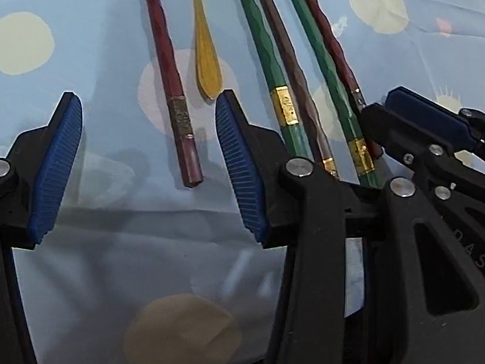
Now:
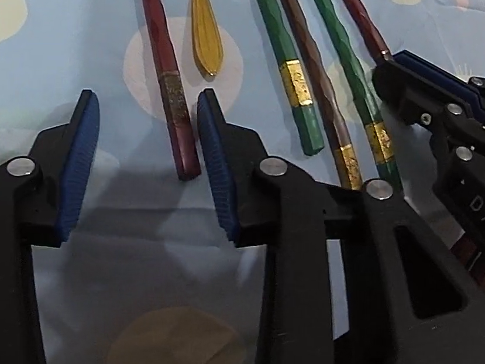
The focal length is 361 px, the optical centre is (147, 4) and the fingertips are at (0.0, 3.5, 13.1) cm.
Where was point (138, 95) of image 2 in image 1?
[151, 116]
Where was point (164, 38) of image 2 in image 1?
[172, 68]
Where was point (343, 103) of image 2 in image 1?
[327, 122]
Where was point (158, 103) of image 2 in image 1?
[168, 123]
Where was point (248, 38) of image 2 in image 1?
[244, 68]
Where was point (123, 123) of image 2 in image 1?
[138, 139]
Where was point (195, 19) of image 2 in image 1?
[198, 52]
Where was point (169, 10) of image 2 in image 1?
[176, 44]
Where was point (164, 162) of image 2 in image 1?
[173, 172]
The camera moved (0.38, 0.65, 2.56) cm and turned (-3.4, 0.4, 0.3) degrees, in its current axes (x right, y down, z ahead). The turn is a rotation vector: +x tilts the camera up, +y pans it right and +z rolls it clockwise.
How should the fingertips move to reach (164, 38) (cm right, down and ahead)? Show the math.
Match in image 1: (172, 68)
Lens distortion: small
Without the rotation = (172, 68) rotated by (3.4, -0.4, -0.3) degrees = (170, 46)
Shift in y = 46 - 38 = 8 px, too small to triangulate
Estimated depth ≈ 14.4 cm
Right of the camera = (x - centre x) * depth / focal length = (164 - 147) * 14.4 / 361 = 0.7 cm
Down from the camera = (y - centre y) * depth / focal length = (38 - 4) * 14.4 / 361 = 1.4 cm
Offset = (right, down, depth) - fingertips = (0.7, 1.4, 14.4) - (0.0, 3.5, 13.1) = (0.7, -2.1, 1.3) cm
Would the fingertips close on that exact spot? no
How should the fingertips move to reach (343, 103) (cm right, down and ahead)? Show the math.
Match in image 1: (327, 122)
Lens distortion: noticeable, but triangulation still works here
Without the rotation = (327, 122) rotated by (3.4, -0.4, -0.3) degrees = (321, 97)
Shift in x = 321 - 343 = -22 px
Pixels from centre = 321 - 147 = 174 px
Depth = (focal length * move right - pixels from centre * move ahead) / shift = (361 * 0.38 - 174 * 2.56) / (-22) = (137.18 - 445.44) / (-22) = -308.26 / (-22) = 14.0 cm
Right of the camera ≈ 8.8 cm
Down from the camera ≈ 4.4 cm
Offset = (right, down, depth) - fingertips = (8.8, 4.4, 14.0) - (0.0, 3.5, 13.1) = (8.8, 0.9, 0.9) cm
Would the fingertips close on that exact spot? no
